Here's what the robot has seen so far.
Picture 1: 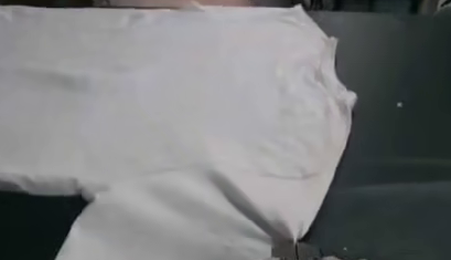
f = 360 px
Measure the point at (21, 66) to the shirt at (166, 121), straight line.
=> 0.257 m
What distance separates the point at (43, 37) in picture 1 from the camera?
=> 0.619 m
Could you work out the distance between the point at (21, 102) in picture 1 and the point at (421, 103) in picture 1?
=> 0.468 m
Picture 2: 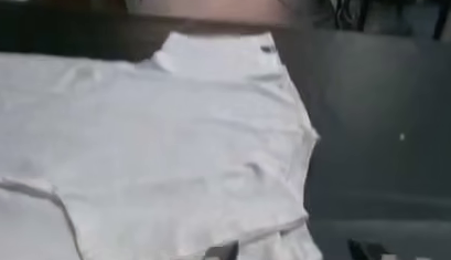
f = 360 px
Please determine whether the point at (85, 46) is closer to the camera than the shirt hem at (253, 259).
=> no
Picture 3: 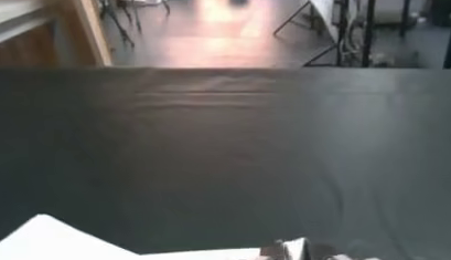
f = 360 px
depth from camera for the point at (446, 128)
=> 0.317 m
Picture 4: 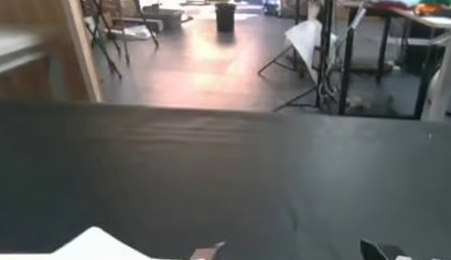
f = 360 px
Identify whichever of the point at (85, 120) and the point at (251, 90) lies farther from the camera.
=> the point at (251, 90)
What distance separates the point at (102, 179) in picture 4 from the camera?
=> 0.411 m
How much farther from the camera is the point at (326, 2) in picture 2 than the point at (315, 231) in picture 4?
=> 2.986 m
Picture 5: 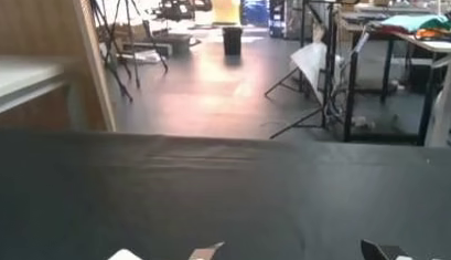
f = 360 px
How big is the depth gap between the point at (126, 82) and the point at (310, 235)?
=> 3.710 m
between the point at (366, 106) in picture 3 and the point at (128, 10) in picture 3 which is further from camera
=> the point at (128, 10) in picture 3
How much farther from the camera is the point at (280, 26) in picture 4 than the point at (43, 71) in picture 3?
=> 4.857 m
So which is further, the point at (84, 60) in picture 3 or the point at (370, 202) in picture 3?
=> the point at (84, 60) in picture 3
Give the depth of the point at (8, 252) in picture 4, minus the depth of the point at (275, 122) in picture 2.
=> -0.120 m
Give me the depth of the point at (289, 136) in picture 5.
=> 2.515 m
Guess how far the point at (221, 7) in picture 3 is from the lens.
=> 4.257 m
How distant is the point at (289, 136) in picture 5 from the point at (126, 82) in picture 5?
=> 2.216 m
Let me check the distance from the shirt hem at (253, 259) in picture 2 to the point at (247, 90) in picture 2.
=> 0.267 m
